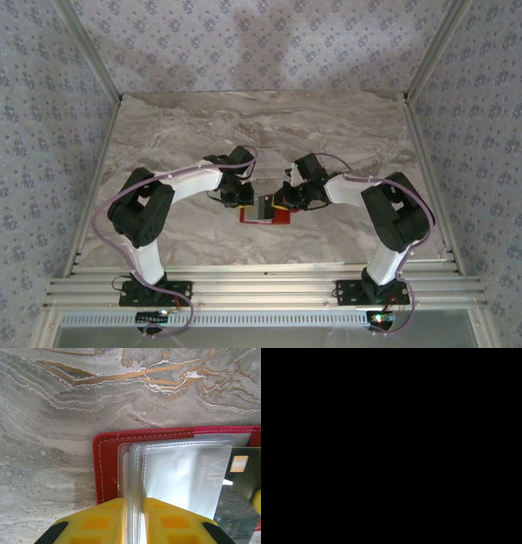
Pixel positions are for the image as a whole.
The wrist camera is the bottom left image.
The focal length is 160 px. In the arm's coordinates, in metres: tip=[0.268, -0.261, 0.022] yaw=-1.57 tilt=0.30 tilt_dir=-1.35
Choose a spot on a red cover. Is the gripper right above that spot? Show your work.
Red cover: at (107, 466)
Going straight down, the gripper lands at: (134, 506)
Offset right in the image ≈ -0.014 m
Offset up in the image ≈ 0.026 m
Image right, in the arm's axes = (cos(yaw), sin(yaw)) = (cos(-1.57), sin(-1.57)) = (0.001, -1.000)
Image up, in the arm's axes = (-sin(yaw), cos(yaw)) = (1.000, 0.001)
Move = offset right · image right + offset up · image up = -0.014 · (0.001, -1.000) + 0.026 · (1.000, 0.001) = (0.026, 0.014) m
New position = tip + move = (0.268, -0.261) + (0.026, 0.014) = (0.294, -0.247) m
Length of the move = √(0.026² + 0.014²) = 0.030 m
Lined up (within 0.02 m)? 0.030 ≥ 0.02, so no
